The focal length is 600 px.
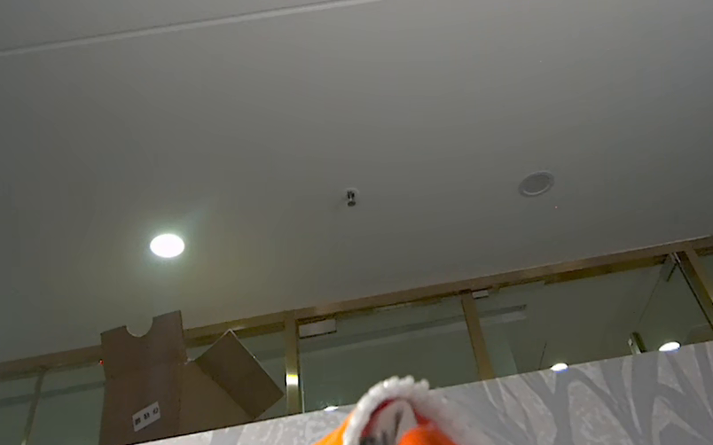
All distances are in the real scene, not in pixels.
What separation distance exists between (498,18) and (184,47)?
34.91 inches

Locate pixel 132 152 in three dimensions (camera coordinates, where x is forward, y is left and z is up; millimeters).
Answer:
(1900, 695, 215)

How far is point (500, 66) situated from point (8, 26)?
1361mm

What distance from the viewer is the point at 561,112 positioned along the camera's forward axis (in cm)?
198.6

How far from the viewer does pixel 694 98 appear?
6.597 ft

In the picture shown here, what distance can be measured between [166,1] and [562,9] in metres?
1.103

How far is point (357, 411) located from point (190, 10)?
156.9 cm

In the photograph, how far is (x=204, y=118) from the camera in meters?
1.820

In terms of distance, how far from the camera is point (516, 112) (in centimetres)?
196.0

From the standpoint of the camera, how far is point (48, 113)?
1.740 m

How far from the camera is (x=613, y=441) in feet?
2.271

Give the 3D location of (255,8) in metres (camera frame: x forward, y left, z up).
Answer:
(1.548, 0.268, 0.538)

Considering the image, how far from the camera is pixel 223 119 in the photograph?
6.000ft

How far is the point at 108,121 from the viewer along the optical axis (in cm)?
178.7

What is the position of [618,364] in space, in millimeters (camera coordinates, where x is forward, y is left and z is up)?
(735, -315, -155)

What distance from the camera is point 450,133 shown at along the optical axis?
6.571 ft
